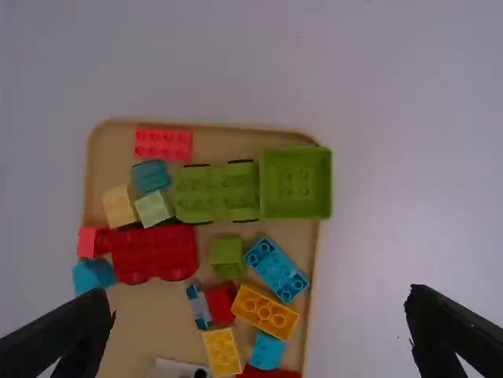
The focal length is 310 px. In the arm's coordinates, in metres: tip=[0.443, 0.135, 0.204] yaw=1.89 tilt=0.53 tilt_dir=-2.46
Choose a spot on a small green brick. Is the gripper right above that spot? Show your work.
Small green brick: pixel (226, 257)
Where the gripper would land: (304, 233)
Offset right in the image ≈ -0.075 m
Offset up in the image ≈ -0.022 m
Image right, in the arm's axes = (cos(yaw), sin(yaw)) = (cos(1.89), sin(1.89)) = (-0.314, 0.949)
Image up, in the arm's axes = (-sin(yaw), cos(yaw)) = (-0.949, -0.314)
Move = offset right × image right + offset up × image up = -0.075 × (-0.314, 0.949) + (-0.022) × (-0.949, -0.314) = (0.044, -0.064) m
Target = tip + move = (0.443, 0.135) + (0.044, -0.064) = (0.487, 0.071) m
Distance to move = √(0.044² + (-0.064)²) = 0.078 m
Lined up (within 0.02 m)? 0.078 ≥ 0.02, so no
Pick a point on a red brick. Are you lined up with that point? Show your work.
Red brick: pixel (163, 145)
Where the gripper would land: (304, 233)
Offset right in the image ≈ -0.147 m
Offset up in the image ≈ 0.095 m
Image right, in the arm's axes = (cos(yaw), sin(yaw)) = (cos(1.89), sin(1.89)) = (-0.314, 0.949)
Image up, in the arm's axes = (-sin(yaw), cos(yaw)) = (-0.949, -0.314)
Move = offset right × image right + offset up × image up = -0.147 × (-0.314, 0.949) + 0.095 × (-0.949, -0.314) = (-0.044, -0.169) m
Target = tip + move = (0.443, 0.135) + (-0.044, -0.169) = (0.399, -0.034) m
Distance to move = √((-0.044)² + (-0.169)²) = 0.175 m
Lined up (within 0.02 m)? 0.175 ≥ 0.02, so no
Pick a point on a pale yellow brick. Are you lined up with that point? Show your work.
Pale yellow brick: pixel (223, 352)
Where the gripper would land: (304, 233)
Offset right in the image ≈ -0.083 m
Offset up in the image ≈ -0.121 m
Image right, in the arm's axes = (cos(yaw), sin(yaw)) = (cos(1.89), sin(1.89)) = (-0.314, 0.949)
Image up, in the arm's axes = (-sin(yaw), cos(yaw)) = (-0.949, -0.314)
Move = offset right × image right + offset up × image up = -0.083 × (-0.314, 0.949) + (-0.121) × (-0.949, -0.314) = (0.141, -0.041) m
Target = tip + move = (0.443, 0.135) + (0.141, -0.041) = (0.584, 0.094) m
Distance to move = √(0.141² + (-0.041)²) = 0.147 m
Lined up (within 0.02 m)? 0.147 ≥ 0.02, so no
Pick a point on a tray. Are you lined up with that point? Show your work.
Tray: pixel (310, 272)
Where the gripper would land: (304, 233)
Offset right in the image ≈ 0.005 m
Offset up in the image ≈ -0.041 m
Image right, in the arm's axes = (cos(yaw), sin(yaw)) = (cos(1.89), sin(1.89)) = (-0.314, 0.949)
Image up, in the arm's axes = (-sin(yaw), cos(yaw)) = (-0.949, -0.314)
Move = offset right × image right + offset up × image up = 0.005 × (-0.314, 0.949) + (-0.041) × (-0.949, -0.314) = (0.037, 0.018) m
Target = tip + move = (0.443, 0.135) + (0.037, 0.018) = (0.480, 0.153) m
Distance to move = √(0.037² + 0.018²) = 0.041 m
Lined up (within 0.02 m)? 0.041 ≥ 0.02, so no
